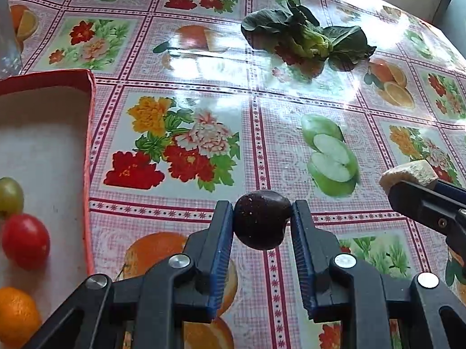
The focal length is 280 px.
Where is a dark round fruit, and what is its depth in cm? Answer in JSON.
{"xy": [263, 212], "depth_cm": 11.5}
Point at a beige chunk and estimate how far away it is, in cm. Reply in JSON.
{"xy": [418, 172], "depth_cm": 14.2}
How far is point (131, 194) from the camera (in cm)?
16.2
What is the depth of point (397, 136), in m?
0.270
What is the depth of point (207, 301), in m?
0.068
